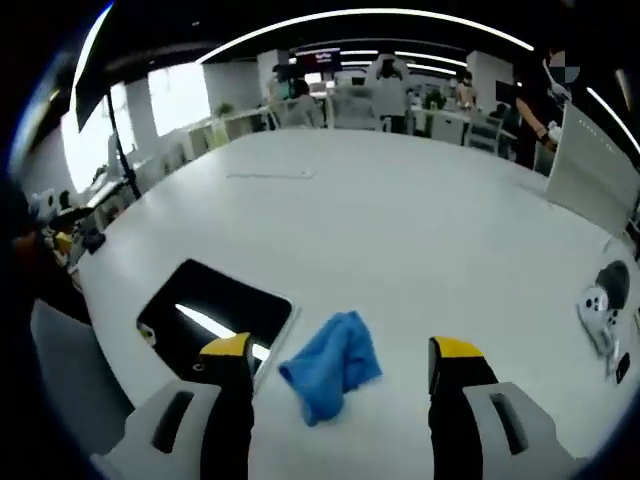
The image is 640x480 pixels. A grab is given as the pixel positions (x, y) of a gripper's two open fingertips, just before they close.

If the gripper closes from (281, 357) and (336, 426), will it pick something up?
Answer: Yes

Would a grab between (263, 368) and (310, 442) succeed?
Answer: No

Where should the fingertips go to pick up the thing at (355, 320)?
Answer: [[279, 359], [345, 418]]

